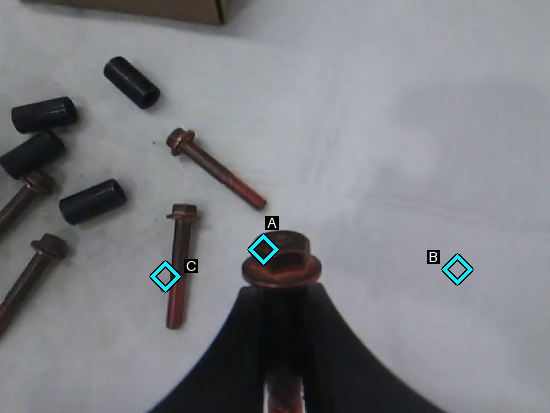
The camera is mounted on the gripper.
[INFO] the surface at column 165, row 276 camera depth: 0.252 m.
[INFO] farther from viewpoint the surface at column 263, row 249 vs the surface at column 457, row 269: The surface at column 457, row 269.
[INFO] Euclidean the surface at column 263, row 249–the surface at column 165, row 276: 0.172 m.
